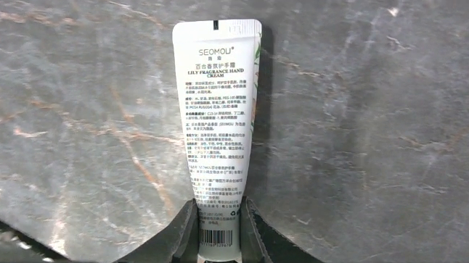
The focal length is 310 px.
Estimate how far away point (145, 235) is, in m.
0.183
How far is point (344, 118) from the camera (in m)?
0.137
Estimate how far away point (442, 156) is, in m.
0.130
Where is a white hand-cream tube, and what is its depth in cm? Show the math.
Location: (217, 45)
Endpoints: (217, 21), (217, 261)
Apparent size = 261 − 21 = 240 px
True size ≈ 10.3 cm
Depth = focal length × true size / apparent size = 310 × 10.3 / 240 = 13.3 cm
